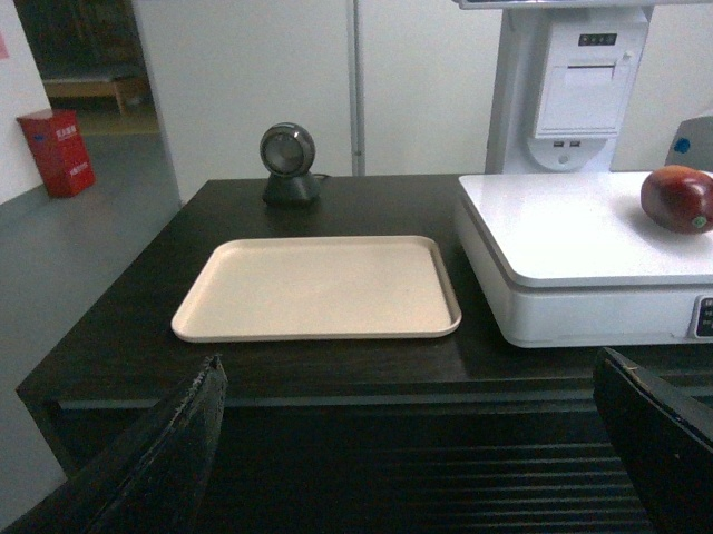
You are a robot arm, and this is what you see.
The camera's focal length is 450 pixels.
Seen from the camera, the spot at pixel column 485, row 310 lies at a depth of 0.48 m.
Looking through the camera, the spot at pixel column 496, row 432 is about 0.41 m away.
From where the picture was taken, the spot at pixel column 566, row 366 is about 0.40 m away.
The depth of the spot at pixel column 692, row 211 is 0.41 m.
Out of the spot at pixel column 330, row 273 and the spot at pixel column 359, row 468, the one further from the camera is the spot at pixel column 330, row 273.
